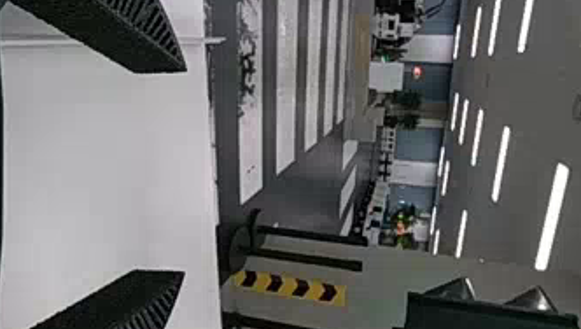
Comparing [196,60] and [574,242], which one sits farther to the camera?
[574,242]

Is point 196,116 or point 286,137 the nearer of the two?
point 196,116

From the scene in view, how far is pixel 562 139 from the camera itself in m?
3.698

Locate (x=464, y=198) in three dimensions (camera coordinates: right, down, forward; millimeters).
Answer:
(4051, 792, 8509)

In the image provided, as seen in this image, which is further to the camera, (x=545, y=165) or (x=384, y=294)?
(x=545, y=165)

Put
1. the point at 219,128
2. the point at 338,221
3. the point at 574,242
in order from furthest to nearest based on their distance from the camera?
the point at 338,221
the point at 574,242
the point at 219,128

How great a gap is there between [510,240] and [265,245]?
3721 mm

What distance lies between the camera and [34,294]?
38.2 cm

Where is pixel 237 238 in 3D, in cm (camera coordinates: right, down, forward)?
(-35.8, 50.8, 261.9)

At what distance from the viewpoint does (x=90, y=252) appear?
44.2 cm

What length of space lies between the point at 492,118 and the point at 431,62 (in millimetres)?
7658

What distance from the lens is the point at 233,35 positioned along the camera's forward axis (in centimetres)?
235.9

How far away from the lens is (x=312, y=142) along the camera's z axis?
4.509 meters

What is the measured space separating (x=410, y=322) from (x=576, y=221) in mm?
2592

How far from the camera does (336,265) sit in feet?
7.968

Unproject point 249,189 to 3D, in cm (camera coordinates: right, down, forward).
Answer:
(-29.7, 18.8, 283.4)

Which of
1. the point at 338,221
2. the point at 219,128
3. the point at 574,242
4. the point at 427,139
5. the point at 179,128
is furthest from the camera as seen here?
the point at 427,139

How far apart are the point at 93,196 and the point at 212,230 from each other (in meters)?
0.294

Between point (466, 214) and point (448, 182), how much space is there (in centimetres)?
325.6

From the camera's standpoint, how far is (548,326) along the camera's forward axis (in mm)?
1497

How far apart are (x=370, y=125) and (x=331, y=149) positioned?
135.2cm

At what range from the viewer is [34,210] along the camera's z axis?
37.5cm

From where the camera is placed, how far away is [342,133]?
21.495 feet
